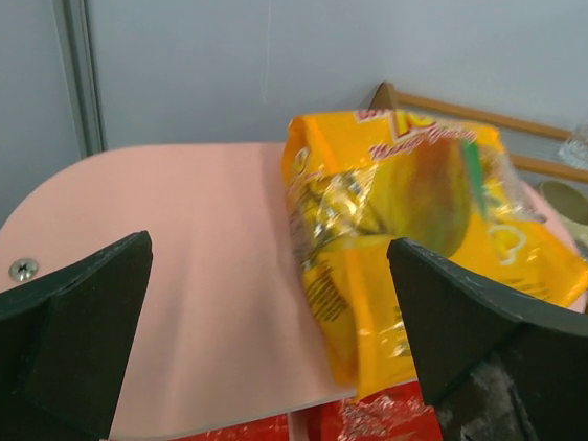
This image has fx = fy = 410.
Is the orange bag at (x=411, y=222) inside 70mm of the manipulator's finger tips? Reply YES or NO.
NO

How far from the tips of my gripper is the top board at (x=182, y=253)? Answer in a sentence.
Distance is 103mm.

